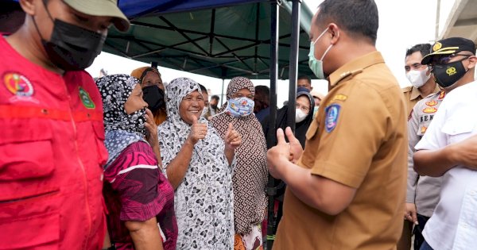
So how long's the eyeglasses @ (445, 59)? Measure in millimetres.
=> 174 mm
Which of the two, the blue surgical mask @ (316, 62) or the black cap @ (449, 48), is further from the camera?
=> the black cap
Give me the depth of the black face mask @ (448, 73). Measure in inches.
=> 64 in
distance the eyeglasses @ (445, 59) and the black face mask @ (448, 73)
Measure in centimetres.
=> 6 cm
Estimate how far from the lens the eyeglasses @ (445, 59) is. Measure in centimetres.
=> 163 cm
